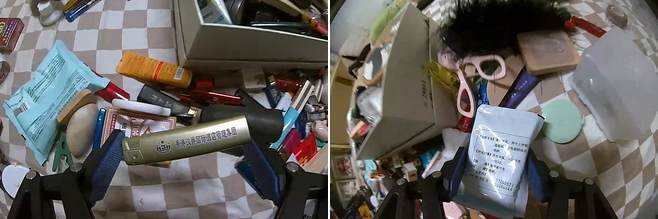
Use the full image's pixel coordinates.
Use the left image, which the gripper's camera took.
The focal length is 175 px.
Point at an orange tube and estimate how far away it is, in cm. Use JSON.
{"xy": [153, 69], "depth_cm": 22.3}
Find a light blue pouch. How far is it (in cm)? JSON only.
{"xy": [51, 95], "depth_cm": 17.5}
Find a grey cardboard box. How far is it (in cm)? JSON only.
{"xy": [269, 42], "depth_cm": 17.4}
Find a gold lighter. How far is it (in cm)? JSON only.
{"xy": [187, 140], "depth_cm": 9.9}
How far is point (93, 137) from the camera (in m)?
0.19
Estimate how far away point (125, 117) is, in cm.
20.1
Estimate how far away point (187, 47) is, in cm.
19.6
